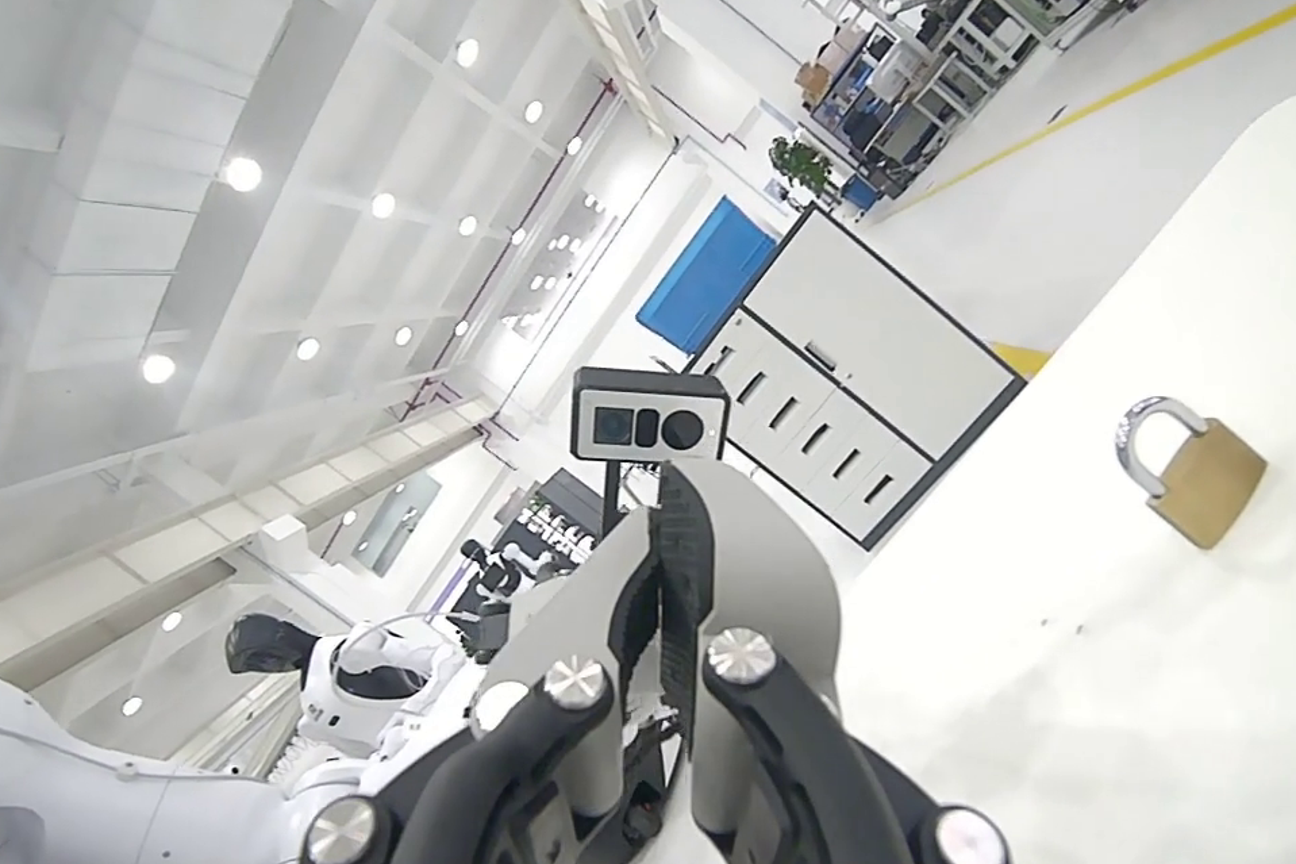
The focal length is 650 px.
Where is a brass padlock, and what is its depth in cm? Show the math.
Position in the image: (1211, 475)
Edges: (1149, 505), (1218, 422)
Span in the image = √((1218 − 1149)² + (505 − 422)²) = 108 px
Real span ≈ 4.3 cm
Distance = focal length × real span ÷ span in the image = 650 × 4.3 ÷ 108 = 25.9 cm
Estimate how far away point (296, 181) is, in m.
3.94
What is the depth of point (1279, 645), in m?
0.21
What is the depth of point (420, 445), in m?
6.38
